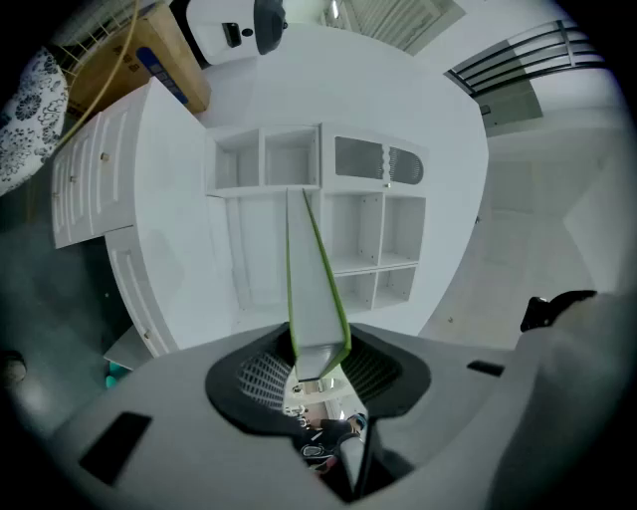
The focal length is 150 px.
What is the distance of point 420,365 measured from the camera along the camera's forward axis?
0.05 meters

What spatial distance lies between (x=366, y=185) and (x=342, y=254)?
467mm

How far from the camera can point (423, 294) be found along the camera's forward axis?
1275mm

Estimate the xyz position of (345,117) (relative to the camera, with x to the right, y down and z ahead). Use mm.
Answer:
(167, -843, 742)

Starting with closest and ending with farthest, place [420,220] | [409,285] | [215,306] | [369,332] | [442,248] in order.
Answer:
[369,332]
[215,306]
[420,220]
[409,285]
[442,248]

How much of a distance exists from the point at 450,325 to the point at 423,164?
494.4 cm

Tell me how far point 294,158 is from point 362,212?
51.6cm

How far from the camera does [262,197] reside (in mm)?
800

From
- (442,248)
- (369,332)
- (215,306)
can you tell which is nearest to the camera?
(369,332)

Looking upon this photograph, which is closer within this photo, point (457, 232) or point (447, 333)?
point (457, 232)

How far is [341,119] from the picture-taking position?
29.18 inches

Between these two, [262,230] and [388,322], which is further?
[388,322]

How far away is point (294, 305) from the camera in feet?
0.33

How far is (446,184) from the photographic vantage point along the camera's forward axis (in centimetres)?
105.9

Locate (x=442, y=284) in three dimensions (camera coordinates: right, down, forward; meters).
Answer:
(1.328, 0.348, 1.334)

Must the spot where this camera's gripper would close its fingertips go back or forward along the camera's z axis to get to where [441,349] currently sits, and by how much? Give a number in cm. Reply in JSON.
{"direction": "back", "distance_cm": 5.6}

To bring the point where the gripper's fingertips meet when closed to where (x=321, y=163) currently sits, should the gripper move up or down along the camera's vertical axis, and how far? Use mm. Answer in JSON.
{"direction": "up", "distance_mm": 430}

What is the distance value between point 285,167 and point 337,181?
1.168 ft

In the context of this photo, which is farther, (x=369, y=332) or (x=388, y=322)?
(x=388, y=322)

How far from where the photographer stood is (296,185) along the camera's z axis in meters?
0.60

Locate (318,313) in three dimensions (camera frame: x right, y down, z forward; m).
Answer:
(0.000, 0.041, 0.096)

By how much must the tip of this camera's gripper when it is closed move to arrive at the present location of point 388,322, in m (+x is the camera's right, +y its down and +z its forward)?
(0.633, 0.594, 1.130)

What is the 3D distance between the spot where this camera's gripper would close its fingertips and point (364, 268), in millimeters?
699

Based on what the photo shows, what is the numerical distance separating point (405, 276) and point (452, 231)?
2.800ft

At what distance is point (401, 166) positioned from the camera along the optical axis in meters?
0.66

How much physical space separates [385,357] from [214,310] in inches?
28.53

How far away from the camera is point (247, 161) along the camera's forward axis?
71.6 cm
